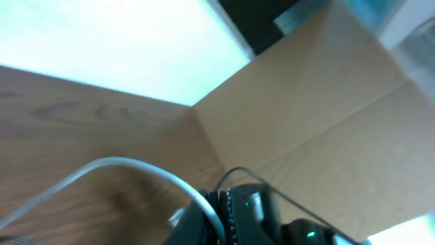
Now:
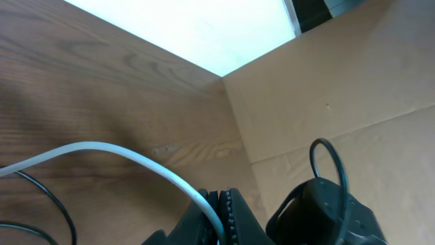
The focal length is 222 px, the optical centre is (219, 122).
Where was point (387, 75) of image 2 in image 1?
[331, 83]
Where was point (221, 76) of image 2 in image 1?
[191, 106]
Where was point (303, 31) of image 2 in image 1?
[257, 54]
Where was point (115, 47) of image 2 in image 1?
[86, 103]
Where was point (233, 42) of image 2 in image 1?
[195, 76]
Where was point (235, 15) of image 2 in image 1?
[192, 54]
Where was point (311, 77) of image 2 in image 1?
[270, 94]
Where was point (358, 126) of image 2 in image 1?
[318, 130]
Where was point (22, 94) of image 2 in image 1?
[8, 167]
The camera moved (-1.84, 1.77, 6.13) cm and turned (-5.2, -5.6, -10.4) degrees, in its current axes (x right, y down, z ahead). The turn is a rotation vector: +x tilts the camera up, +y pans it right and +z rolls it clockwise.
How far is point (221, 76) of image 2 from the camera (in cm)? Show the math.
In image 1: (191, 106)
Lens distortion: small
Corrected for the turn = (191, 106) rotated by (5.2, 5.6, 10.4) degrees = (218, 83)
Parallax in y = 83 − 76 = 7 px, too small to triangulate
Depth by eye ≈ 99.7 cm
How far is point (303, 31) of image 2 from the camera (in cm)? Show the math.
In image 1: (257, 54)
Lens distortion: small
Corrected for the turn = (257, 54) rotated by (5.2, 5.6, 10.4) degrees = (296, 40)
Parallax in y = 40 − 31 = 9 px, too small to triangulate
Depth by eye ≈ 84.8 cm
